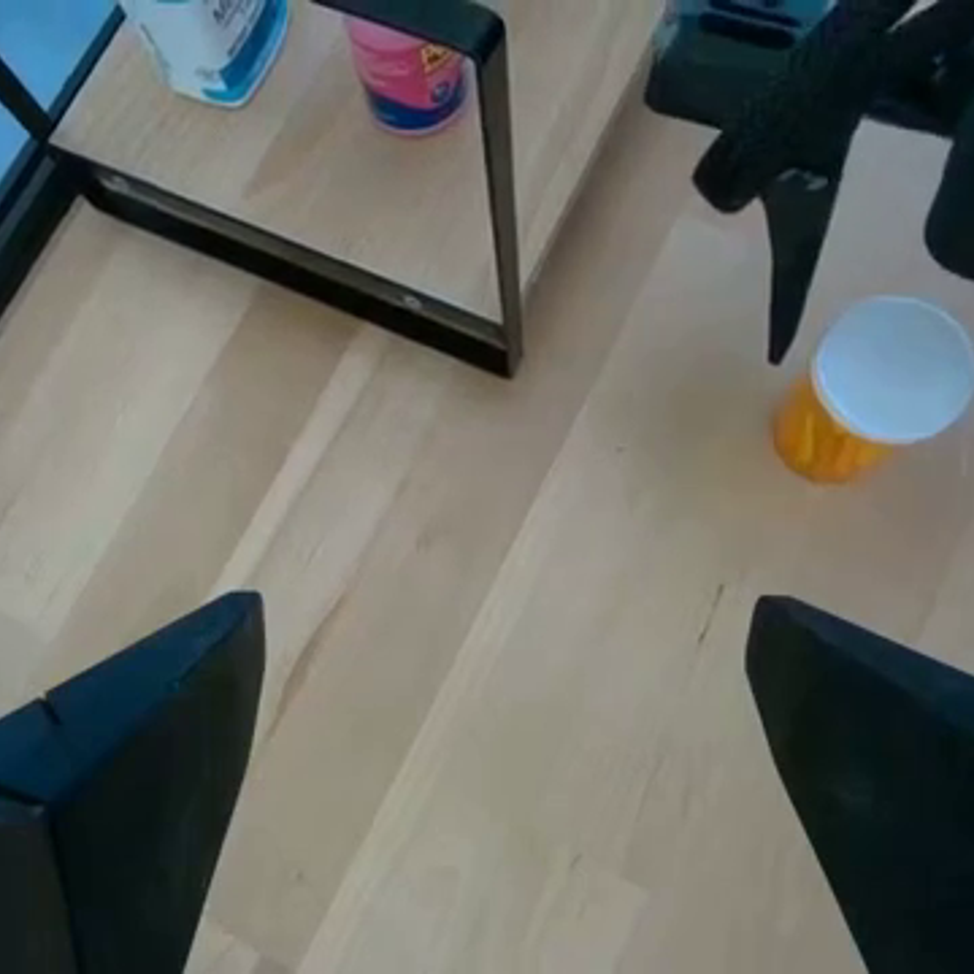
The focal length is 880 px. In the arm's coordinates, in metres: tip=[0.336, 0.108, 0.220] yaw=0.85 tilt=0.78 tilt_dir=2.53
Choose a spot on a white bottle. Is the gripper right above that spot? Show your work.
White bottle: at (215, 77)
Where the gripper would land: (524, 804)
Gap right in the image ≈ -0.099 m
Gap up in the image ≈ 0.242 m
Image right, in the arm's axes = (cos(yaw), sin(yaw)) = (cos(0.85), sin(0.85)) = (0.660, 0.751)
Image up, in the arm's axes = (-sin(yaw), cos(yaw)) = (-0.751, 0.660)
Move = gap right * image right + gap up * image up = -0.099 * (0.660, 0.751) + 0.242 * (-0.751, 0.660) = (-0.247, 0.085) m
Goal = tip + move = (0.336, 0.108) + (-0.247, 0.085) = (0.089, 0.193) m
Length of the move = sqrt((-0.247)^2 + 0.085^2) = 0.261 m
Lined up (within 0.02 m)? 0.261 >= 0.02, so no
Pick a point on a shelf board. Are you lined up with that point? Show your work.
Shelf board: at (288, 160)
Where the gripper would land: (524, 804)
Gap right in the image ≈ -0.076 m
Gap up in the image ≈ 0.220 m
Image right, in the arm's axes = (cos(yaw), sin(yaw)) = (cos(0.85), sin(0.85)) = (0.660, 0.751)
Image up, in the arm's axes = (-sin(yaw), cos(yaw)) = (-0.751, 0.660)
Move = gap right * image right + gap up * image up = -0.076 * (0.660, 0.751) + 0.220 * (-0.751, 0.660) = (-0.215, 0.088) m
Goal = tip + move = (0.336, 0.108) + (-0.215, 0.088) = (0.121, 0.196) m
Length of the move = sqrt((-0.215)^2 + 0.088^2) = 0.232 m
Lined up (within 0.02 m)? 0.232 >= 0.02, so no
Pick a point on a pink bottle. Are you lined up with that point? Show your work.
Pink bottle: at (407, 68)
Where the gripper would land: (524, 804)
Gap right in the image ≈ -0.025 m
Gap up in the image ≈ 0.212 m
Image right, in the arm's axes = (cos(yaw), sin(yaw)) = (cos(0.85), sin(0.85)) = (0.660, 0.751)
Image up, in the arm's axes = (-sin(yaw), cos(yaw)) = (-0.751, 0.660)
Move = gap right * image right + gap up * image up = -0.025 * (0.660, 0.751) + 0.212 * (-0.751, 0.660) = (-0.176, 0.121) m
Goal = tip + move = (0.336, 0.108) + (-0.176, 0.121) = (0.160, 0.229) m
Length of the move = sqrt((-0.176)^2 + 0.121^2) = 0.214 m
Lined up (within 0.02 m)? 0.214 >= 0.02, so no
